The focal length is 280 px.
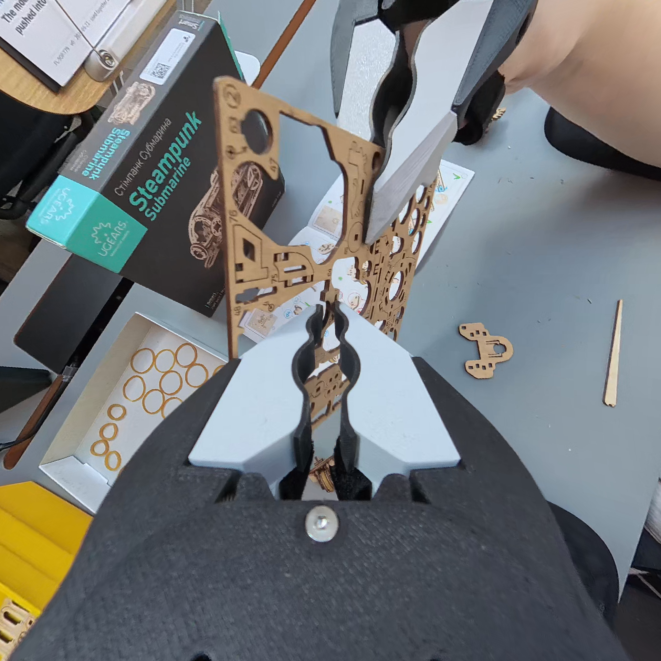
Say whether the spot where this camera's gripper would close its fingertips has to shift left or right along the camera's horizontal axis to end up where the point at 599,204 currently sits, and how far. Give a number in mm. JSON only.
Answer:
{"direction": "right", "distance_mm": 290}

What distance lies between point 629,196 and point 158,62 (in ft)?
1.482

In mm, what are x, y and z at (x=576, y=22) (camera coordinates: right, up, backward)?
(139, 174, -157)

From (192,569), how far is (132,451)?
345 mm

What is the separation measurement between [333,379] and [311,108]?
0.395 metres

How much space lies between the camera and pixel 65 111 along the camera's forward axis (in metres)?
0.252

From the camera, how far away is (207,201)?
251mm

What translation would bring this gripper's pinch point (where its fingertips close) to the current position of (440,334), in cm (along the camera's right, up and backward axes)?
(11.7, -1.8, -14.0)

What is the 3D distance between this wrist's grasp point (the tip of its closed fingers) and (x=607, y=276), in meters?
0.313

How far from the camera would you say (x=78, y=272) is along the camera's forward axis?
1.231 feet

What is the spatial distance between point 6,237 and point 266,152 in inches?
83.17

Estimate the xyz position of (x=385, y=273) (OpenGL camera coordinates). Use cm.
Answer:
(3.6, 3.7, -18.1)

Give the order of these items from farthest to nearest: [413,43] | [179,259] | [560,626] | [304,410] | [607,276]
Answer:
[607,276] > [179,259] > [413,43] > [304,410] > [560,626]

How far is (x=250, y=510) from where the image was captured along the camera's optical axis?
5.2cm

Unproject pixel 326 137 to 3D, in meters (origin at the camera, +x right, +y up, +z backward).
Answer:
(-0.002, 0.075, -0.108)

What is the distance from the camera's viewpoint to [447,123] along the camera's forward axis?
12.0 centimetres

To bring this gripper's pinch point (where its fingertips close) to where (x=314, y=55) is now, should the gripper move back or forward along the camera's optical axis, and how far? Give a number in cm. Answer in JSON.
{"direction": "forward", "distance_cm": 24.9}

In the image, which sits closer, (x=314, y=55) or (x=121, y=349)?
(x=121, y=349)

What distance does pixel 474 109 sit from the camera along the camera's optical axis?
13.7cm

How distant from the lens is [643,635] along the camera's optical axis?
0.957 feet

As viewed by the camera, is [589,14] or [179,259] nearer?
[589,14]

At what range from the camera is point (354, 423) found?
0.073 metres

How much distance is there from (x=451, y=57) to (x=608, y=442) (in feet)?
1.063

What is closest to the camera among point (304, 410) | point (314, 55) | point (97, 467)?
point (304, 410)

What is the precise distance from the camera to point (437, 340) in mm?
292

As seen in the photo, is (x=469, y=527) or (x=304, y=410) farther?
(x=304, y=410)

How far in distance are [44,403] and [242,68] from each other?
530 millimetres
